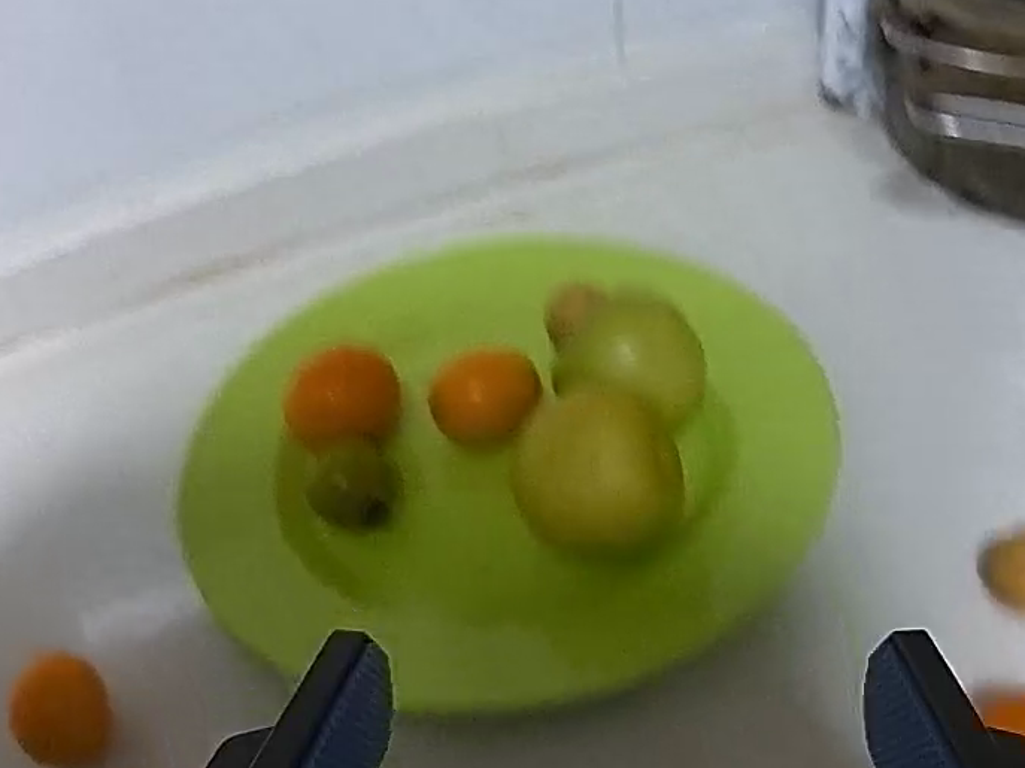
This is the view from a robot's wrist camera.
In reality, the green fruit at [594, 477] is 4.8 centimeters wide.
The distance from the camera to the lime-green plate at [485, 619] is 25.6 centimeters.
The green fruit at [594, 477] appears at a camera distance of 25.0 centimeters.
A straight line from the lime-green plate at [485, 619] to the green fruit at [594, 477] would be 5.3 centimeters long.
